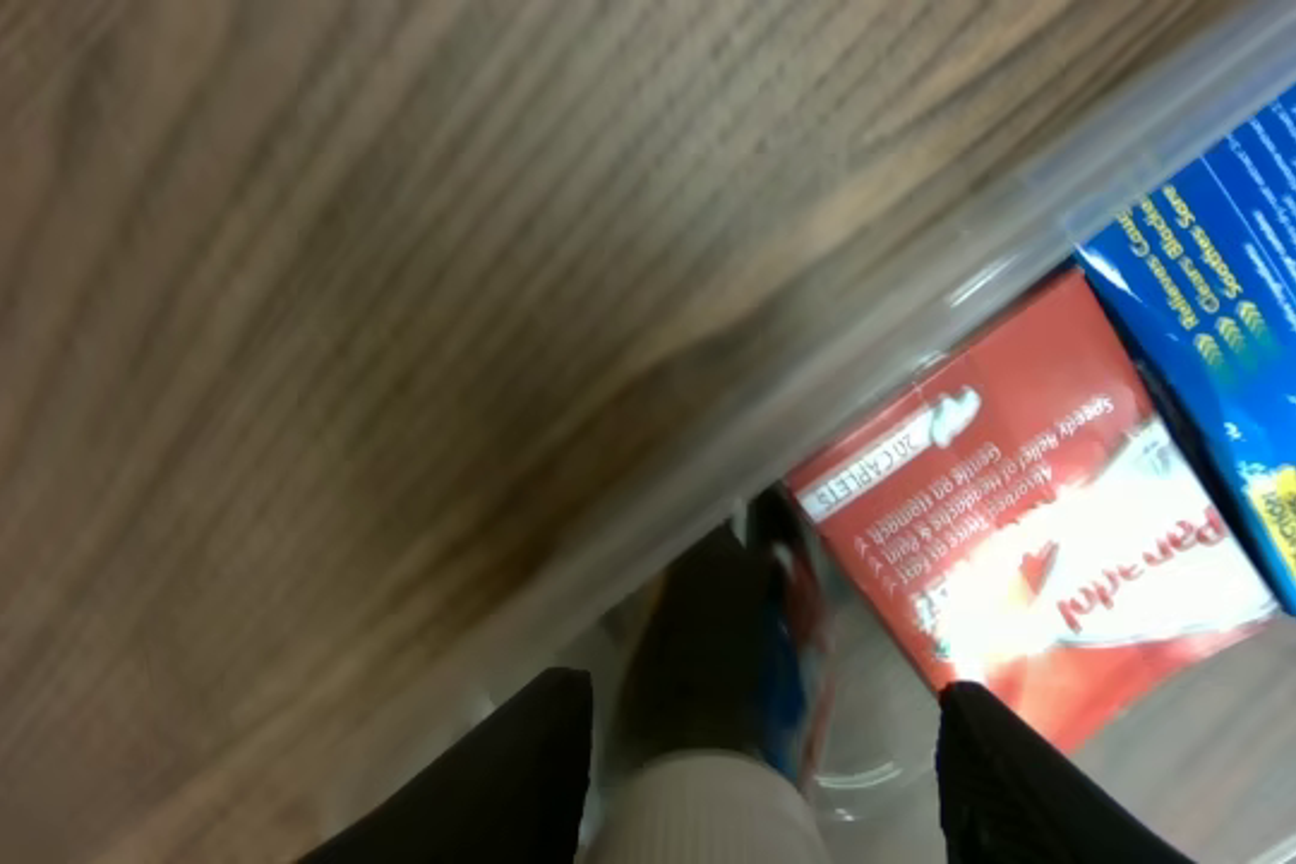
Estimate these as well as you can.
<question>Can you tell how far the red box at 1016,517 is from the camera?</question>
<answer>155mm</answer>
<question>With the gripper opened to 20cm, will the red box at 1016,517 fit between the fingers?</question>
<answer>yes</answer>
